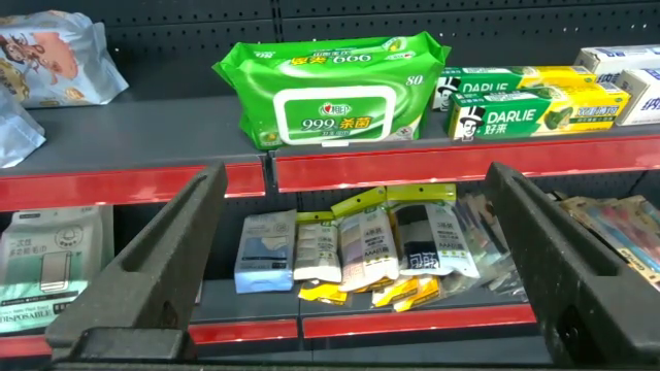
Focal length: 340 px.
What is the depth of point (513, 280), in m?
0.65
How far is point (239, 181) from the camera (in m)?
0.39
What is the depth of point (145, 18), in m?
0.55
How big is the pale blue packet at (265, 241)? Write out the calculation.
Physical span: about 18.1 cm
Endpoints: (262, 291), (267, 214)
Apparent span = sqrt((267 - 262)^2 + (291 - 214)^2) = 77 px
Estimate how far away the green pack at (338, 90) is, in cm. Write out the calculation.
Physical span: about 18.6 cm
Endpoints: (239, 97), (435, 85)
Apparent span = sqrt((435 - 239)^2 + (97 - 85)^2) = 196 px
Depth = focal length * physical span / apparent span = 340 * 18.6 / 196 = 32.3 cm
